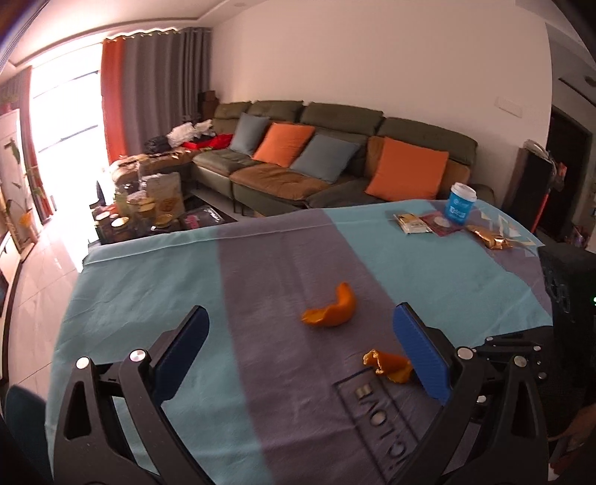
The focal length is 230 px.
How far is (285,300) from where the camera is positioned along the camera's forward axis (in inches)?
8.81

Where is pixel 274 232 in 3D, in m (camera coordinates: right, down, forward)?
(-0.035, -0.013, 0.312)

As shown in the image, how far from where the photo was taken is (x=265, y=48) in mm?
1911

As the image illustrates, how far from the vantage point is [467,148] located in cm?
108.7

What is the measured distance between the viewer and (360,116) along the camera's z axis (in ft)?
4.87

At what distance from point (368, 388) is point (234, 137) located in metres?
2.33

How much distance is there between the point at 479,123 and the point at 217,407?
183.9cm

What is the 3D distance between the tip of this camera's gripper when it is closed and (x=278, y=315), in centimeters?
8.7

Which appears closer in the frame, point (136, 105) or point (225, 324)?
point (225, 324)

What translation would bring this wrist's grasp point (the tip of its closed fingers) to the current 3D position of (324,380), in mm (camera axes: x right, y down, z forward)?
(19, 73, 24)

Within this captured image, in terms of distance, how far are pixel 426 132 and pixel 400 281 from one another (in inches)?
56.18

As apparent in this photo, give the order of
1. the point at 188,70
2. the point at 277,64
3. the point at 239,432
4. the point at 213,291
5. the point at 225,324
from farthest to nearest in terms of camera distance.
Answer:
the point at 188,70, the point at 277,64, the point at 213,291, the point at 225,324, the point at 239,432

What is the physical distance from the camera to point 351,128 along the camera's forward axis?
1.51 m

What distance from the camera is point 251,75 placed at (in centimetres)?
221.1

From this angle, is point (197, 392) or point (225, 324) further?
point (225, 324)

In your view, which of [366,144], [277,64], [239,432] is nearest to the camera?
[239,432]

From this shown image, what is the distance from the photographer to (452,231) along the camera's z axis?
0.36 m

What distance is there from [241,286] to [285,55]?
254.4cm

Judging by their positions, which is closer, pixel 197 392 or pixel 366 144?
pixel 197 392

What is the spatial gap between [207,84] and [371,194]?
3285 mm

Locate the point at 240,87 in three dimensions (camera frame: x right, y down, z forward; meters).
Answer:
(-0.776, -2.002, 2.407)

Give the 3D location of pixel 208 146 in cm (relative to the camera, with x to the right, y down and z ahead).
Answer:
(-97.8, -100.6, 214.4)

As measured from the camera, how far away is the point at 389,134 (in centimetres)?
136.0

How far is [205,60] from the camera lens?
2.52 m

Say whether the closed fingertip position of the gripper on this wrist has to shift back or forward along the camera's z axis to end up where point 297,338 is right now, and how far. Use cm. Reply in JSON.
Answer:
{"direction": "forward", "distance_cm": 5.7}

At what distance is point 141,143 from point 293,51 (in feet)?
7.94

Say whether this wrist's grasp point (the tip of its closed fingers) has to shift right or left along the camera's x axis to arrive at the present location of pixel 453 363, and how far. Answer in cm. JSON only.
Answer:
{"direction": "right", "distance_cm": 5.4}
